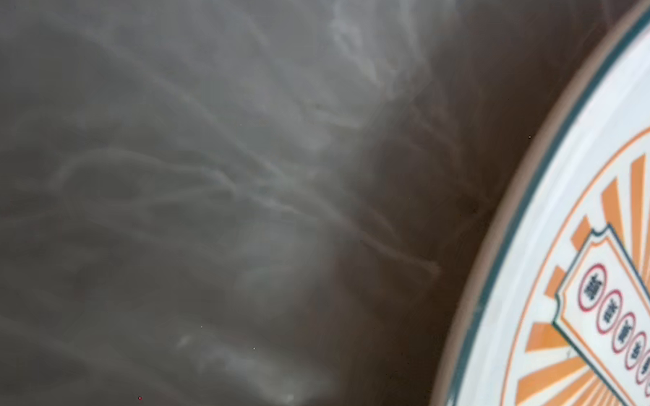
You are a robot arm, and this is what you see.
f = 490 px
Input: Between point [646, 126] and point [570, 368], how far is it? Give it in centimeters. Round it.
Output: 6 cm.
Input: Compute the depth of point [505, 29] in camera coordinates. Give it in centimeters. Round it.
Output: 9 cm.
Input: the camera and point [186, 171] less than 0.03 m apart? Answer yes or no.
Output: No.
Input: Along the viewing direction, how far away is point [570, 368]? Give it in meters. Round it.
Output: 0.11 m.
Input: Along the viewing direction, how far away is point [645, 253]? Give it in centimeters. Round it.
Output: 11 cm.
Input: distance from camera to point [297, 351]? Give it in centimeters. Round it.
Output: 8 cm.
